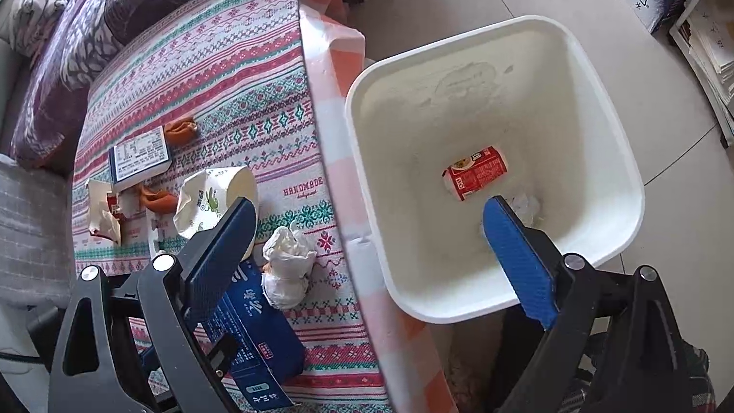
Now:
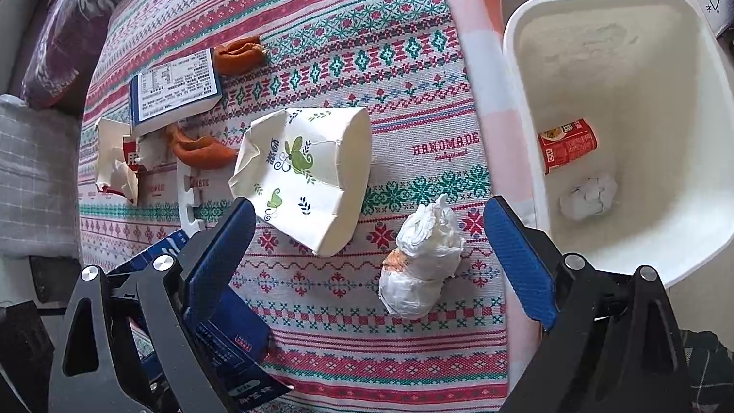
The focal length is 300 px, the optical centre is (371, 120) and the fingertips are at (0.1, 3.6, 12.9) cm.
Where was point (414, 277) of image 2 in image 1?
[277, 276]
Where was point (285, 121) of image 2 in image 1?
[205, 177]
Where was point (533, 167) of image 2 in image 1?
[366, 198]
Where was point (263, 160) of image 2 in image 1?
[194, 204]
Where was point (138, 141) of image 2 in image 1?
[117, 196]
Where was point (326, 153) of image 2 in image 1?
[222, 197]
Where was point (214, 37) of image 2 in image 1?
[165, 116]
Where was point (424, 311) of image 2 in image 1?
[291, 302]
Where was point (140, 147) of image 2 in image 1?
[120, 200]
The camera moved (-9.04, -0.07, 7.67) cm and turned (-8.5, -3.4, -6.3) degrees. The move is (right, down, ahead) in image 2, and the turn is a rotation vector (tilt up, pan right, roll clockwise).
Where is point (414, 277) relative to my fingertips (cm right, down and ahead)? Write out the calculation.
Match in image 1: (277, 276)
Lens distortion: too large to triangulate
Estimated depth: about 13.4 cm
Right of the camera: about 2.2 cm
Down from the camera: about 7.8 cm
From the fingertips = (right, down, depth) - fingertips = (2.2, 7.8, 13.4) - (0.1, 3.6, 12.9) = (2.1, 4.2, 0.5) cm
Is that point where the fingertips would close? no
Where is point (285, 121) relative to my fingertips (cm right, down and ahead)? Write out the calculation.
Match in image 1: (205, 177)
Lens distortion: too large to triangulate
Estimated depth: about 19.0 cm
Right of the camera: about -5.6 cm
Down from the camera: about 0.0 cm
From the fingertips = (right, down, depth) - fingertips = (-5.6, 0.0, 19.0) - (0.1, 3.6, 12.9) = (-5.7, -3.6, 6.1) cm
Is that point where the fingertips would close? no
